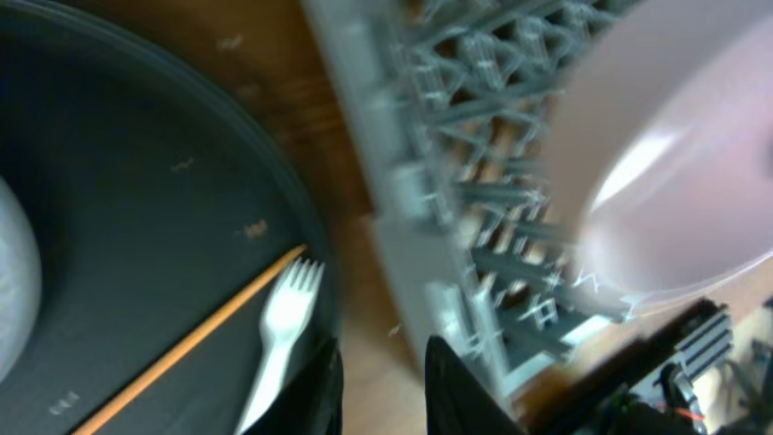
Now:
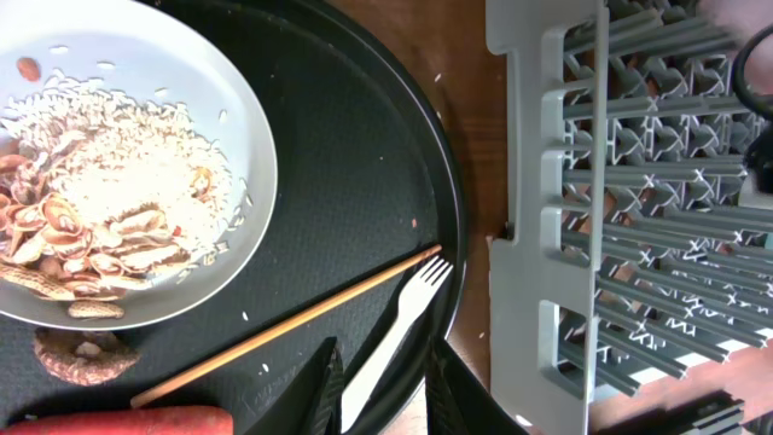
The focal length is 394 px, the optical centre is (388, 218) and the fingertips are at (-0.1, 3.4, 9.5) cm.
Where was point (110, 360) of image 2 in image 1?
out of view
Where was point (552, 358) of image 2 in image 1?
[476, 334]
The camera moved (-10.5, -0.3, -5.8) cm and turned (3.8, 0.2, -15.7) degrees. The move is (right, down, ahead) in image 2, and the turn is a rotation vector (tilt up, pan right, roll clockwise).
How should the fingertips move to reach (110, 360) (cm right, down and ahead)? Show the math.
In image 1: out of view, so can't triangulate
Depth ≈ 22.2 cm
Right of the camera ≈ -15.9 cm
Down from the camera ≈ 8.2 cm
From the fingertips = (right, down, depth) - fingertips = (-15.9, 8.2, 22.2) - (-0.1, 3.4, 9.5) = (-15.8, 4.8, 12.7) cm
Is that point where the fingertips would close? no
